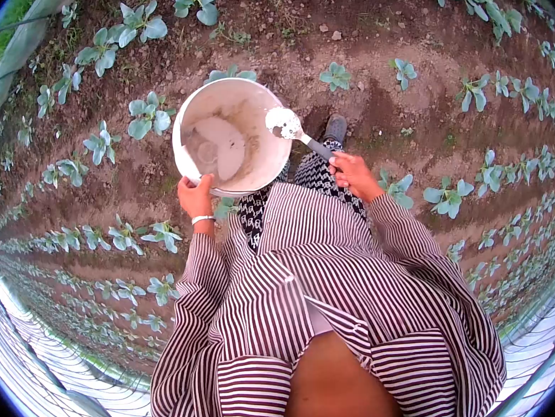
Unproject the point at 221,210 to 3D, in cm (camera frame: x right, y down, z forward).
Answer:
(-32.9, 1.5, 125.1)

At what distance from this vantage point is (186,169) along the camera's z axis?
18.39 inches

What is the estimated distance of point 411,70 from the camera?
76.7 centimetres

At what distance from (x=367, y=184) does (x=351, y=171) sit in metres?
0.043

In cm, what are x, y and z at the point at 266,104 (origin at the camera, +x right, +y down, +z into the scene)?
(-3.2, -29.5, 57.2)

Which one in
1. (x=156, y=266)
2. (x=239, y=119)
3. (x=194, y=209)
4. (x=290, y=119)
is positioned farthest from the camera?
(x=156, y=266)

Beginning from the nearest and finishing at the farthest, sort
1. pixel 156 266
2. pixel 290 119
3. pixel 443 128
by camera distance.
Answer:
pixel 290 119 → pixel 443 128 → pixel 156 266

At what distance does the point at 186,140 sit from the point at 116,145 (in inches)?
30.10

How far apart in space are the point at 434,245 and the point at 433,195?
980mm

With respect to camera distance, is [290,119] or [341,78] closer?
[290,119]

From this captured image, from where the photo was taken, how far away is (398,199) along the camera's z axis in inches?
42.98

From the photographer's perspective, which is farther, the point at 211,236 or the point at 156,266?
the point at 156,266

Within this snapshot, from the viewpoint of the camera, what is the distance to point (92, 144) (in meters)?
0.908

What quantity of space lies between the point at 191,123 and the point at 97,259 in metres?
1.948

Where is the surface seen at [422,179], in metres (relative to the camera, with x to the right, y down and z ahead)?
(0.887, -0.167, 1.119)

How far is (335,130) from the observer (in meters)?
1.043

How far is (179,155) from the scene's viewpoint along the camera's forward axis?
0.454 meters

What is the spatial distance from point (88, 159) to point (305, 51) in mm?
1567

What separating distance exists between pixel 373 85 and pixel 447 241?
1.293 m

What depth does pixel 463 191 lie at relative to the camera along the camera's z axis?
3.206ft

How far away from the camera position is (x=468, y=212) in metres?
1.259

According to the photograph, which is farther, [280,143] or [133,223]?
[133,223]

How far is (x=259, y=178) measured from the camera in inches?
25.21
